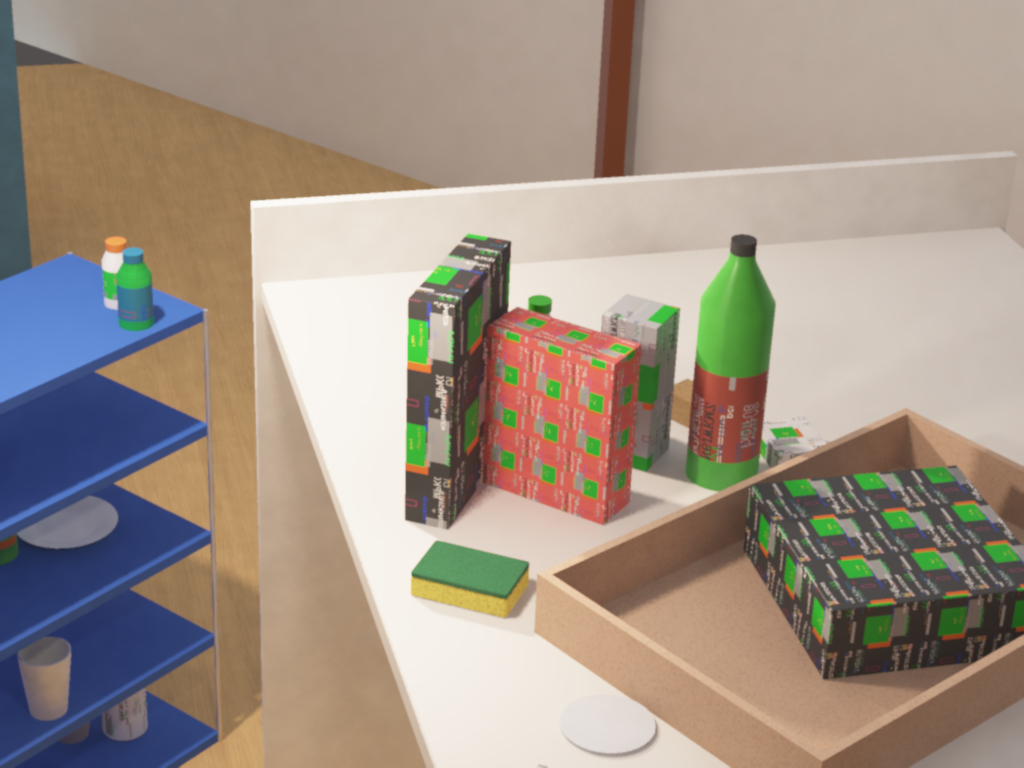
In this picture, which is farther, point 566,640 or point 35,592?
point 35,592

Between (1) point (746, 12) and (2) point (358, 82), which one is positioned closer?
(1) point (746, 12)

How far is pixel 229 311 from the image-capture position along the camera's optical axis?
5024 mm

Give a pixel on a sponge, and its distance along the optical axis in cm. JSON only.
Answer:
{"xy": [470, 578], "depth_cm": 230.4}

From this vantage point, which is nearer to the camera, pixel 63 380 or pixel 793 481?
pixel 793 481

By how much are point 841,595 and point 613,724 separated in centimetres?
27.6

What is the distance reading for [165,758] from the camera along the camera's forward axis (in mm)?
3515

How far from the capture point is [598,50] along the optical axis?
5.23m

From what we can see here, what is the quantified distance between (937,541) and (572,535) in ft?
1.37

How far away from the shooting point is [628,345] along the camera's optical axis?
241.2 cm

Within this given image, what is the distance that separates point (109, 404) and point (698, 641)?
1387 millimetres

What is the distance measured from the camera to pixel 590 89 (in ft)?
17.35

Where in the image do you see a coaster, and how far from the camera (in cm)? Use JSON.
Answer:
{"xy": [607, 725], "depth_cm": 212.7}

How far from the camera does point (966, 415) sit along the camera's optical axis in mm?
2738

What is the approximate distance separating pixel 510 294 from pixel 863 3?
2.02 meters

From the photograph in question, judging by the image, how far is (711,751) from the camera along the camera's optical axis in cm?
209.8

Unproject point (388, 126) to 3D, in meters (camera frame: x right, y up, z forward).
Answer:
(-0.335, 0.698, 5.770)

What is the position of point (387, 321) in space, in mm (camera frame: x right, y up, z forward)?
(-170, 86, 2914)

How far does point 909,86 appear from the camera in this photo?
15.495 ft
